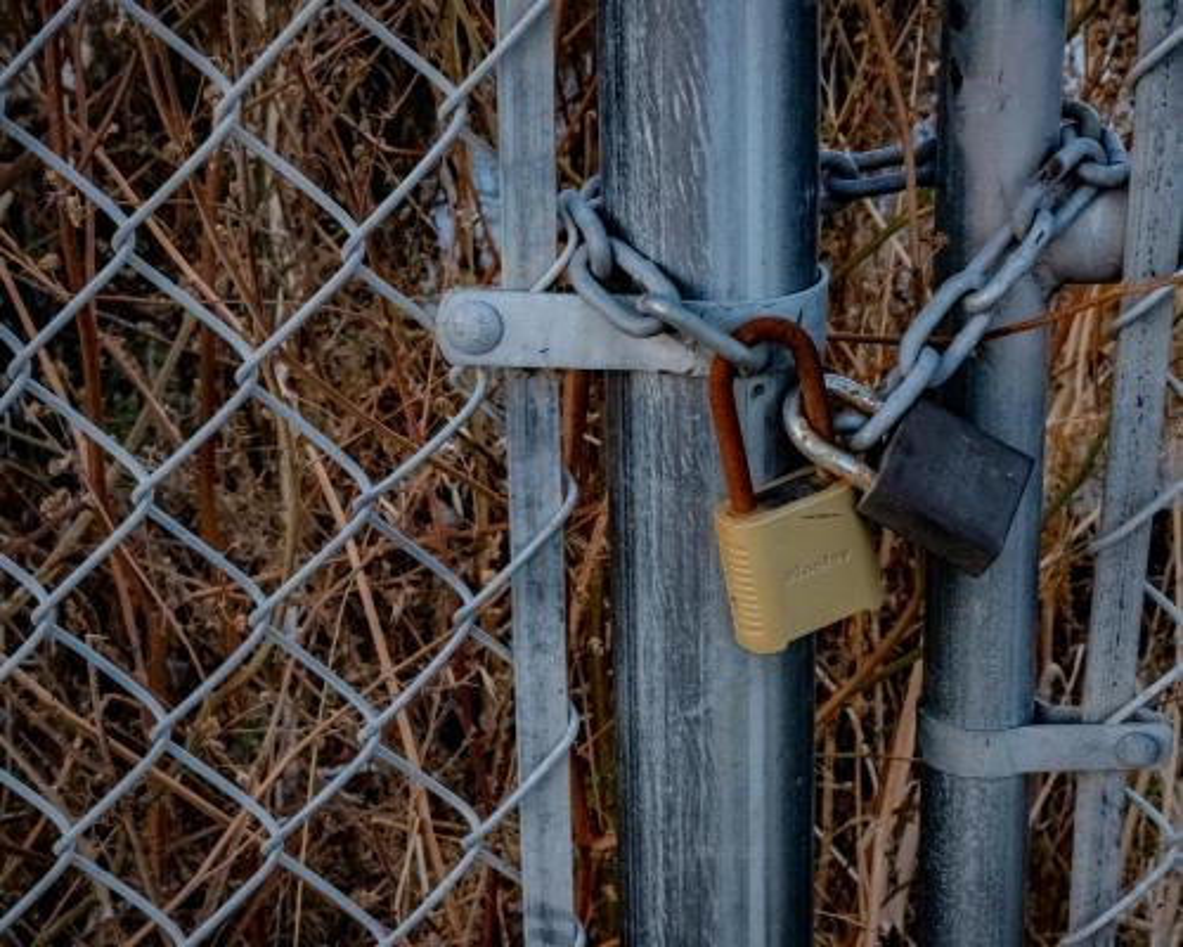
please estimate depth for the black padlock at [928, 477]
A. 1.57m
B. 0.75m
B
Compute the depth of the brass padlock at [786, 522] in camera coordinates.
A. 0.41m
B. 0.75m
B
distance from camera to the surface at [992, 39]?
A. 0.32m
B. 0.50m
C. 0.77m
C
Which one is more in the foreground, the surface at [739, 562] or the surface at [1094, 791]?
A. the surface at [739, 562]
B. the surface at [1094, 791]
A
Range to the surface at [613, 67]?
A. 1.14m
B. 0.75m
B
Distance between the brass padlock at [786, 522] and the black padlock at [928, 477] please
Give it in metres. Round it.
0.05m.
